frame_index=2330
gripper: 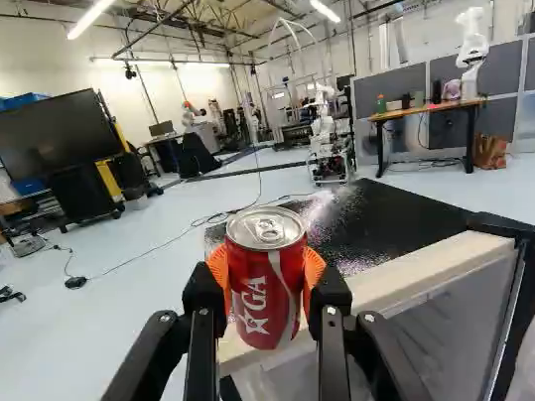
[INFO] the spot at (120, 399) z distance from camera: 0.08 metres.
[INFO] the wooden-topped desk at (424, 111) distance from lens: 2.47 metres.
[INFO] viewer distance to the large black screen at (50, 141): 3.10 metres.
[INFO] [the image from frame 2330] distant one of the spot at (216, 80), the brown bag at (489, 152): The spot at (216, 80).
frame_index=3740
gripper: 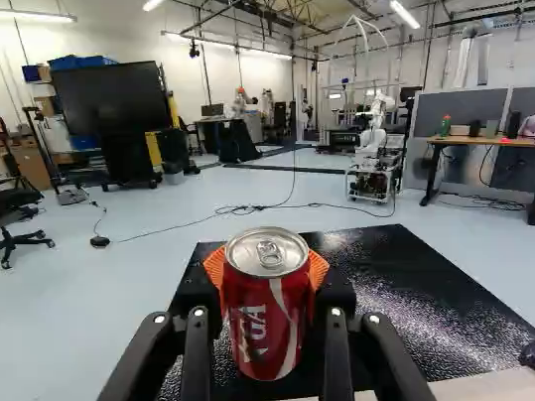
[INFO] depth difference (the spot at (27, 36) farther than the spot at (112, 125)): 0.88 metres.
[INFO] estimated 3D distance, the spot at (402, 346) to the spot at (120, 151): 4.59 metres.
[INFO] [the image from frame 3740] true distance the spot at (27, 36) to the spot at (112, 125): 3.00 metres.
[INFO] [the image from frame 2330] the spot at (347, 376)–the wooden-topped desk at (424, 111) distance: 3.03 metres.
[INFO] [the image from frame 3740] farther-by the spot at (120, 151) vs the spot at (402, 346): 3.80 metres.
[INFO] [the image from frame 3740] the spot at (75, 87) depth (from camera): 3.28 metres.
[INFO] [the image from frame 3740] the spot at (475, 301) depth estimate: 0.31 metres.
